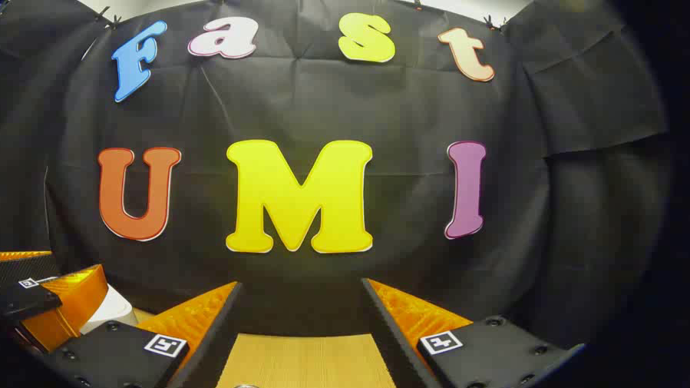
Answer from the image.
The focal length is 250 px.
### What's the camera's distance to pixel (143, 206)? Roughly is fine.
about 49 cm

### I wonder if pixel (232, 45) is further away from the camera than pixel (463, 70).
no

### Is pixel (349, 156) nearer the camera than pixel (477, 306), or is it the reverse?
pixel (349, 156)

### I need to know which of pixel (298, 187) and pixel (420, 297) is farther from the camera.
pixel (420, 297)

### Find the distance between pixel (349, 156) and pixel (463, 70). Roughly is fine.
about 58 cm

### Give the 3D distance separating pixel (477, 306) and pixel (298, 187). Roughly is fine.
about 79 cm

